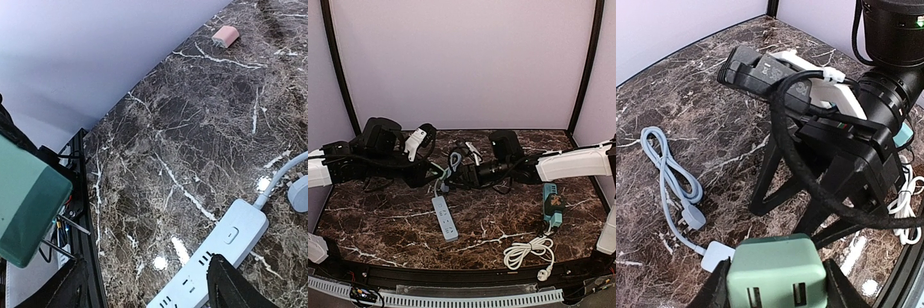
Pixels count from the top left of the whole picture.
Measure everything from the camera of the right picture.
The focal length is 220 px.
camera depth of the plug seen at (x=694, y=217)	29 cm.
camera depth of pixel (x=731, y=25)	66 cm.
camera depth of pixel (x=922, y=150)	45 cm.
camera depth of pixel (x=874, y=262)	31 cm.
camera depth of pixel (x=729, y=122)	42 cm.
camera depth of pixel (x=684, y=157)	37 cm.
